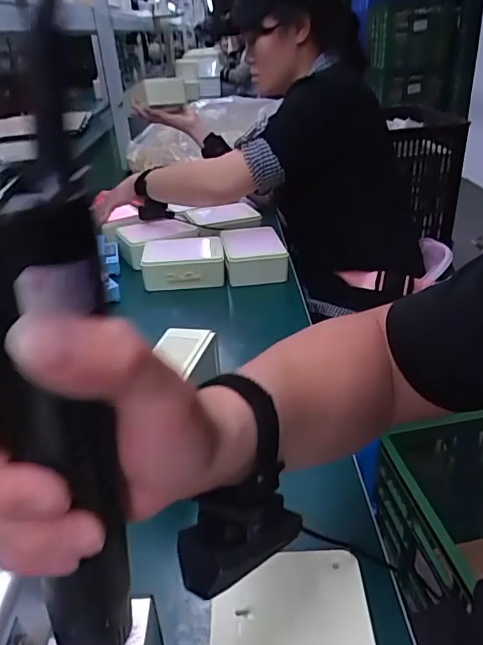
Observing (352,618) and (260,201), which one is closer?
(352,618)

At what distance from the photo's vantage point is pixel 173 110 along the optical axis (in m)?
1.111

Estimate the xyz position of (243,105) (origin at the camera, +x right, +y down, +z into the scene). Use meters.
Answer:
(0.007, -0.638, 1.482)

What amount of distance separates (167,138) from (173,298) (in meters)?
0.873

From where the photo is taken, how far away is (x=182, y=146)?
1.303m

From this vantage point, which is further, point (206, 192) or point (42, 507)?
point (206, 192)

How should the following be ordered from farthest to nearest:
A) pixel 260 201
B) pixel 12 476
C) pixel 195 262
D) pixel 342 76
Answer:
1. pixel 260 201
2. pixel 342 76
3. pixel 195 262
4. pixel 12 476

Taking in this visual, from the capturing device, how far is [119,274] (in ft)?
3.019

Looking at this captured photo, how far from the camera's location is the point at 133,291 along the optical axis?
86.6 centimetres

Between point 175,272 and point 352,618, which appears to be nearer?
point 352,618

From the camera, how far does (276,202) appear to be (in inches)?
41.58

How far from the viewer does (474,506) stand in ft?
3.672

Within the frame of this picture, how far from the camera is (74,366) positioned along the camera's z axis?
13.6cm

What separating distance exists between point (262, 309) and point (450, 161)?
1.035 meters

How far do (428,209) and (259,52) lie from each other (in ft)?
2.929

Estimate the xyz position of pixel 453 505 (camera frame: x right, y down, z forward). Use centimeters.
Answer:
(45.8, 39.5, 108.9)

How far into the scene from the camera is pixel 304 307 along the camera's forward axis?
89.4 centimetres

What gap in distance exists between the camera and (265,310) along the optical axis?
86.3cm

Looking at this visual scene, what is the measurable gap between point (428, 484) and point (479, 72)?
6.812 ft

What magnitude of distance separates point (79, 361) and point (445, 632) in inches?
18.29

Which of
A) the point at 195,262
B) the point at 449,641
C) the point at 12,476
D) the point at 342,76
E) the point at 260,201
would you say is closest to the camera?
the point at 12,476

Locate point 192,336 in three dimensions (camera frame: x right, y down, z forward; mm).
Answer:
(-52, 14, 534)

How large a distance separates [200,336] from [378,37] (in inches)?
99.47
